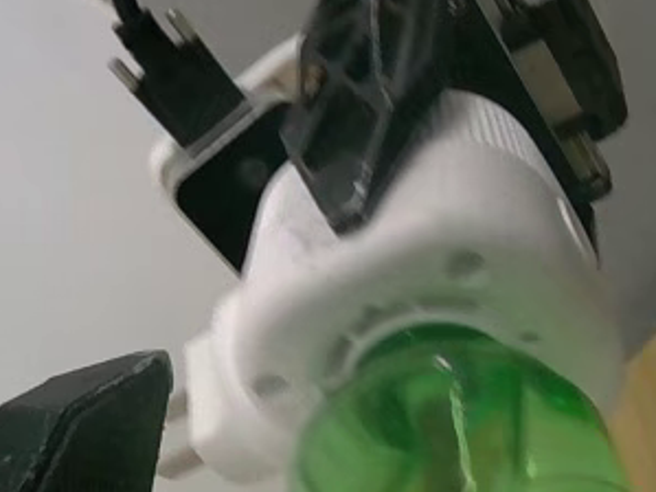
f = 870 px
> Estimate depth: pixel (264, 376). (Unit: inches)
5.1 in
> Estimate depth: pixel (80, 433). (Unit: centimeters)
7.6 cm
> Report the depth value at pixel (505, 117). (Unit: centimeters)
13.4 cm
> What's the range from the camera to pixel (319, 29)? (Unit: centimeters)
14.7 cm
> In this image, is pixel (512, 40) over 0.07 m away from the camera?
yes
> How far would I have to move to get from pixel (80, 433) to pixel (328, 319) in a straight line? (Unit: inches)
2.0 in
